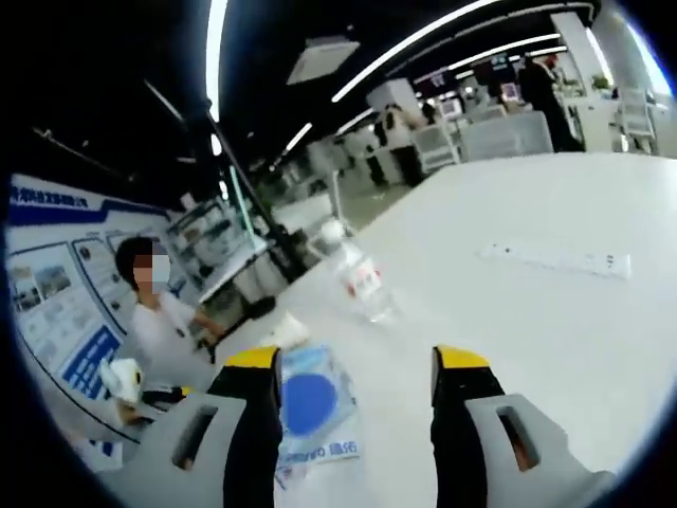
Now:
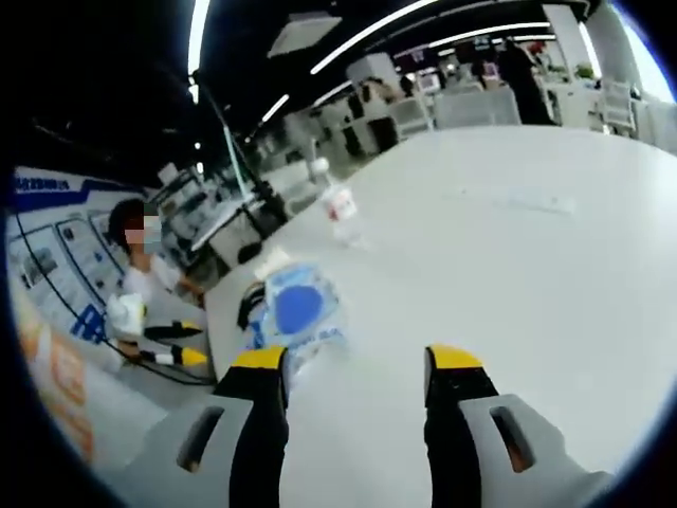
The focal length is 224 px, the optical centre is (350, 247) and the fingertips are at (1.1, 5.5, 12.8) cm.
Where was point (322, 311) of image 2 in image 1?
[335, 412]
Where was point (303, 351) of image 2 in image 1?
[311, 463]
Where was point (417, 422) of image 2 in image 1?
out of view
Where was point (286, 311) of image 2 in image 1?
[294, 404]
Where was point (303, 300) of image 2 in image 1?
[314, 391]
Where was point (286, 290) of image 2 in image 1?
[295, 376]
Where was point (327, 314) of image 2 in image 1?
[341, 418]
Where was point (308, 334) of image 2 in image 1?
[318, 445]
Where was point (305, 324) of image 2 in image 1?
[315, 425]
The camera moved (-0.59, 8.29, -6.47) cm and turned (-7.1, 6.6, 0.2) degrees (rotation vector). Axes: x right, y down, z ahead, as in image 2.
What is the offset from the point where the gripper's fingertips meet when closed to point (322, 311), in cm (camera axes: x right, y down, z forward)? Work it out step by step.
Match in image 1: (335, 412)
Lens distortion: too large to triangulate
Depth ≈ 29.8 cm
Right of the camera ≈ -3.9 cm
Down from the camera ≈ 8.9 cm
From the fingertips = (right, down, depth) − fingertips = (-3.9, 8.9, 29.8) − (1.1, 5.5, 12.8) = (-5.0, 3.4, 17.0) cm
Between the fingers? no
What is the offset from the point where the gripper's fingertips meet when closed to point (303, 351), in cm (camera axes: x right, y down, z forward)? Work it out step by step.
Match in image 1: (311, 463)
Lens distortion: too large to triangulate
Depth ≈ 24.4 cm
Right of the camera ≈ -5.7 cm
Down from the camera ≈ 12.6 cm
From the fingertips = (right, down, depth) − fingertips = (-5.7, 12.6, 24.4) − (1.1, 5.5, 12.8) = (-6.8, 7.1, 11.6) cm
Between the fingers? no
